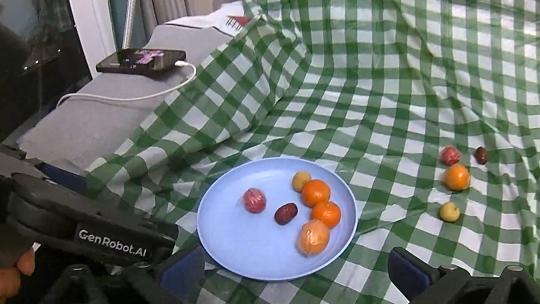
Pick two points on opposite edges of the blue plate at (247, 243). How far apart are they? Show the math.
Actual size ~ 19.7 cm
Edge pixels: (197, 222), (357, 216)
Apparent size = sqrt((357 - 197)**2 + (222 - 216)**2) = 160 px
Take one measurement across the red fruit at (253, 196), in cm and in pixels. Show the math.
Actual size ~ 3.3 cm
Edge pixels: (251, 187), (257, 212)
Apparent size = sqrt((257 - 251)**2 + (212 - 187)**2) = 26 px
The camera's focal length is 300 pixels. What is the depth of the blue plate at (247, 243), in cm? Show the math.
Distance = focal length * actual size / apparent size = 300 * 19.7 / 160 = 36.9 cm
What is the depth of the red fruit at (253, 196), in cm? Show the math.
Distance = focal length * actual size / apparent size = 300 * 3.3 / 26 = 38.1 cm
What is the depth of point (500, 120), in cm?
48.7
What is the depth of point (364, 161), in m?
0.457
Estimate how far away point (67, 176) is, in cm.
19.1
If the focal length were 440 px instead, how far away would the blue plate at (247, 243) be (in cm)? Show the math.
Distance = focal length * actual size / apparent size = 440 * 19.7 / 160 = 54.2 cm
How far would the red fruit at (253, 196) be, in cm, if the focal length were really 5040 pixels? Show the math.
Distance = focal length * actual size / apparent size = 5040 * 3.3 / 26 = 639.7 cm
